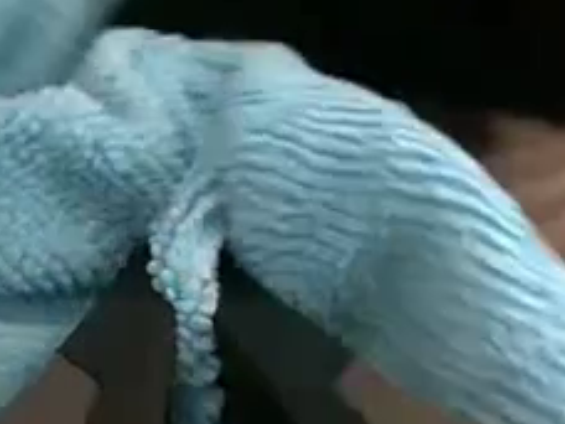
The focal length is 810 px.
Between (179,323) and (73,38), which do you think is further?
(73,38)

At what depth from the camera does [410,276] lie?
0.319 feet

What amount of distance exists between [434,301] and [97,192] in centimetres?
4.3

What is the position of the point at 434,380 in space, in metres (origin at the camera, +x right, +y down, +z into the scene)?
(0.016, 0.018, 0.095)

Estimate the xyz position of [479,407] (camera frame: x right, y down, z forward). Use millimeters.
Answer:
(20, 21, 93)

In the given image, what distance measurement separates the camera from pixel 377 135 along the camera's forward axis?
0.100 meters

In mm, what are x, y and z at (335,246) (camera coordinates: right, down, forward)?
(6, 4, 100)

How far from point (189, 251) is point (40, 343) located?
0.074 feet

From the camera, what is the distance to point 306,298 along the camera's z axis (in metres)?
0.100

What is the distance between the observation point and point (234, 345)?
80 millimetres

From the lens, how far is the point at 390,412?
6.8 cm

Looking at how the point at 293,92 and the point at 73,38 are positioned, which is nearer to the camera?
the point at 293,92

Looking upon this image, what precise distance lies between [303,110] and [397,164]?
1.4 centimetres

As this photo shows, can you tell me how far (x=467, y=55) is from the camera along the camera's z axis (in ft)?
0.471

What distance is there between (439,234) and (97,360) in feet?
0.140

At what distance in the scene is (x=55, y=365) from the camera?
7.1cm

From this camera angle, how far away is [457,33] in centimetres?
14.4

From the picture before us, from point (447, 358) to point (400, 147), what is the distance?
0.080 feet

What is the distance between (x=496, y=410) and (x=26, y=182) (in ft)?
0.205

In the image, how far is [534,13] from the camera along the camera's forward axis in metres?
0.143
